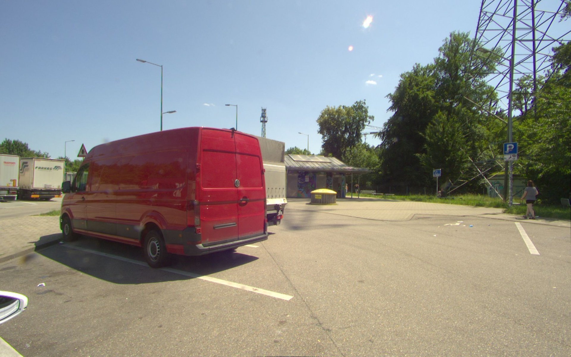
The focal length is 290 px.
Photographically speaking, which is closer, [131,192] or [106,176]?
[131,192]

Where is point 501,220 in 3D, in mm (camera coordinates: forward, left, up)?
(12918, -9556, -1553)

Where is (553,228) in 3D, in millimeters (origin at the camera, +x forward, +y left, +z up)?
(10530, -9631, -1538)

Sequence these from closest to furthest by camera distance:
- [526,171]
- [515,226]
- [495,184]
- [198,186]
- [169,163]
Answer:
[198,186] → [169,163] → [515,226] → [526,171] → [495,184]

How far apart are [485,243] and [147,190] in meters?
8.32

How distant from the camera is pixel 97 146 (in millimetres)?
7321

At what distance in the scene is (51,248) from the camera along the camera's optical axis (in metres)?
7.11

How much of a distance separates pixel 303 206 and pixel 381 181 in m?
42.1

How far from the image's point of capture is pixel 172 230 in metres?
5.09

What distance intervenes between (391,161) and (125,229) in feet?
171

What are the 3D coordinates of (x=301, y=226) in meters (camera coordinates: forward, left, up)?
(11.11, -0.58, -1.56)

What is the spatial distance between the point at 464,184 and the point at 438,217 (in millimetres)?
34919

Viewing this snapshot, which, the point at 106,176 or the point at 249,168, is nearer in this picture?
the point at 249,168

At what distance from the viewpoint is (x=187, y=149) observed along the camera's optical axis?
5.07 m

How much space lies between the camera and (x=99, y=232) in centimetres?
689

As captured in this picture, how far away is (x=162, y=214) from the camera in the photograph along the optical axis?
5.24 metres

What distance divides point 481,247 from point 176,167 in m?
7.21

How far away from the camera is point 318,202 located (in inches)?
824

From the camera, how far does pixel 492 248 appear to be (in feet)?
22.9

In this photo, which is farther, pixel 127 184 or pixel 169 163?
pixel 127 184

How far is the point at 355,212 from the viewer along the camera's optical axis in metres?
16.7

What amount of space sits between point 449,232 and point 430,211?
843 cm

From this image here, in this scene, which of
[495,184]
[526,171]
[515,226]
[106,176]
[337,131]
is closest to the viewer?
[106,176]
